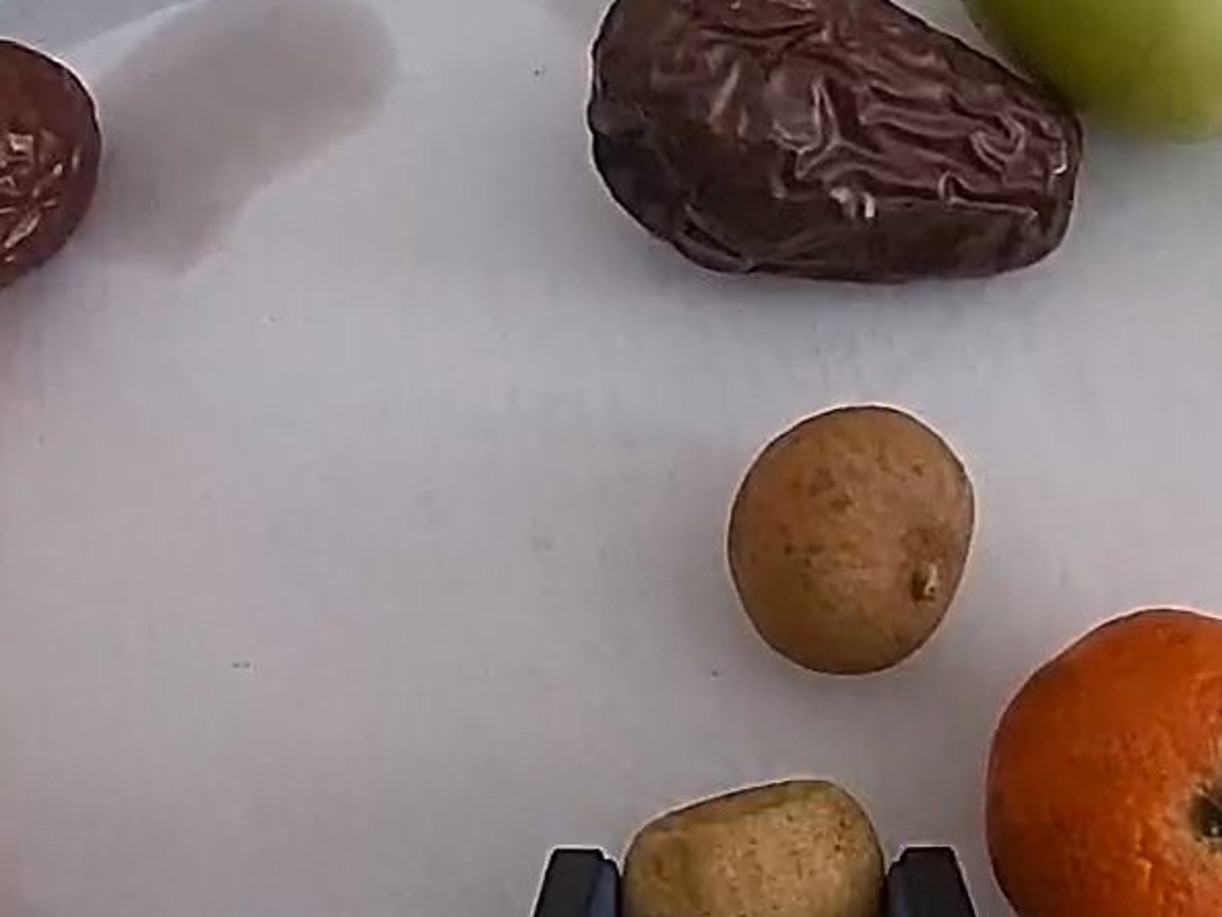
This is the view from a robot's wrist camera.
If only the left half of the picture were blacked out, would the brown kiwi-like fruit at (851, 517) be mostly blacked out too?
no
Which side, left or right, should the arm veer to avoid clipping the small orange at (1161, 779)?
left
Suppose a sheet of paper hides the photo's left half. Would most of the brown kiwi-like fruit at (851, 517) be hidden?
no
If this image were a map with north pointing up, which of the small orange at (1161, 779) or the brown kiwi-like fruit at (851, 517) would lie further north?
the brown kiwi-like fruit
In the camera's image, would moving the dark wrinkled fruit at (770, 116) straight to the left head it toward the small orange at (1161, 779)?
no
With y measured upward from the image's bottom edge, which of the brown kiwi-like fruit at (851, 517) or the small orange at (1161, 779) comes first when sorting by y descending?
the brown kiwi-like fruit
